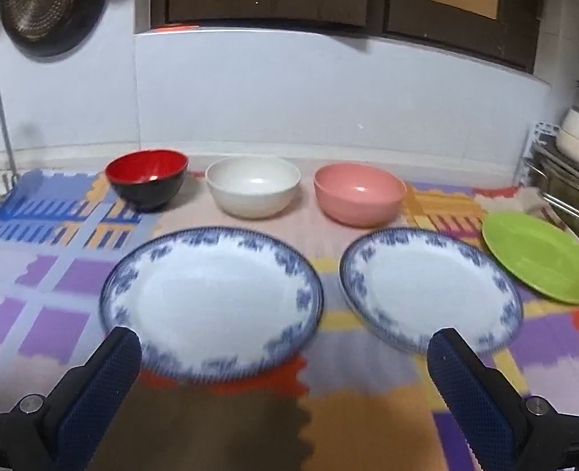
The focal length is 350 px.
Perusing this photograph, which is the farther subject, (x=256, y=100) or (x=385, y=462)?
(x=256, y=100)

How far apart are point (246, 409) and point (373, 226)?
0.304m

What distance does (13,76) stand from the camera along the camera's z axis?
1.425ft

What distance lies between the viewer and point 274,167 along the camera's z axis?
505 mm

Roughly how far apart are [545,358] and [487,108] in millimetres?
444

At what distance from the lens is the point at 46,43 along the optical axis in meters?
0.394

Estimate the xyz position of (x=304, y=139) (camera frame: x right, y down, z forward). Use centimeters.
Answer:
(2.4, -15.5, 55.1)

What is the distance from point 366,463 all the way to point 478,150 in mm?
571

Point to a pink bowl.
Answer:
[360, 193]

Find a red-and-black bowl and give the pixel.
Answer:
[147,178]

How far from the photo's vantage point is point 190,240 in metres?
0.392

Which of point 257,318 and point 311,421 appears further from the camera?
point 257,318

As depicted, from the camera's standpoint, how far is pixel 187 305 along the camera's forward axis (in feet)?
1.047

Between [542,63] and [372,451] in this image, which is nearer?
[372,451]

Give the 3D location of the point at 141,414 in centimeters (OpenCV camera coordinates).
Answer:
(-10.8, 13.3, 22.0)

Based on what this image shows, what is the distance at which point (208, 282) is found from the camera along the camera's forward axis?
347 mm

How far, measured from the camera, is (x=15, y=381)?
213 millimetres

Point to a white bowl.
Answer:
(253, 185)

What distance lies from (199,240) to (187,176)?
0.189 meters

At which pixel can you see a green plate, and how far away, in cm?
(544, 264), 40.8 cm

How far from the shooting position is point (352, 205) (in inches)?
16.37
